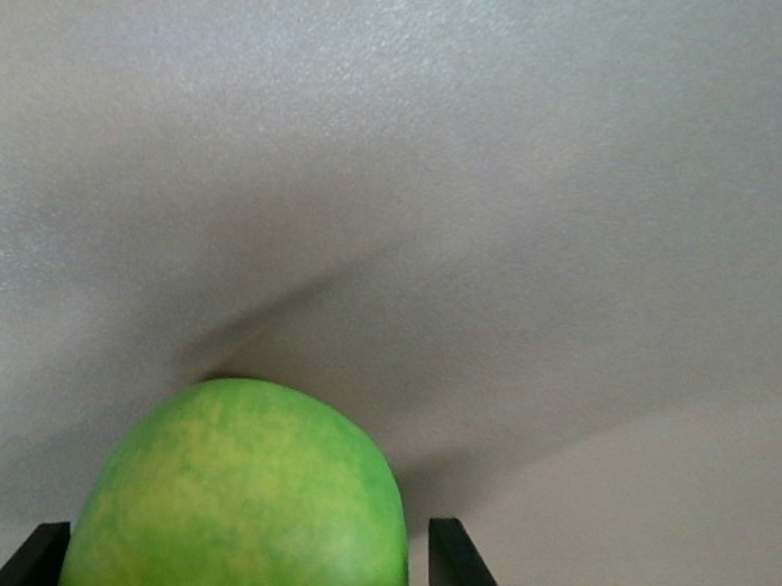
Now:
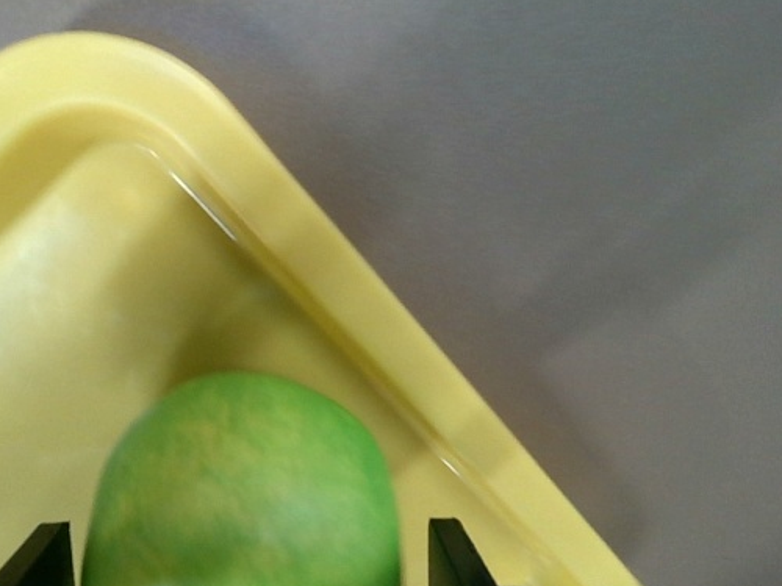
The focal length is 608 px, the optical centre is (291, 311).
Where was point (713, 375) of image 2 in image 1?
out of view
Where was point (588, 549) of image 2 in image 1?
out of view
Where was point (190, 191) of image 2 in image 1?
out of view
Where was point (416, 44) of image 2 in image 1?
out of view
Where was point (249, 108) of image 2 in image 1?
out of view
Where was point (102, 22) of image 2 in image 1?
out of view
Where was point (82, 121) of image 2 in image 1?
out of view
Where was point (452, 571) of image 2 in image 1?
on the gripper
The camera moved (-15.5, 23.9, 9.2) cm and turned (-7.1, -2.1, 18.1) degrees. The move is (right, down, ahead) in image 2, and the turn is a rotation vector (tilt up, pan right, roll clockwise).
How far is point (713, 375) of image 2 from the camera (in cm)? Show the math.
Match in image 1: out of view, so can't triangulate
Depth ≈ 19.8 cm
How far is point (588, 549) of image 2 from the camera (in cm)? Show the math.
Match in image 1: out of view, so can't triangulate
Depth ≈ 17.6 cm
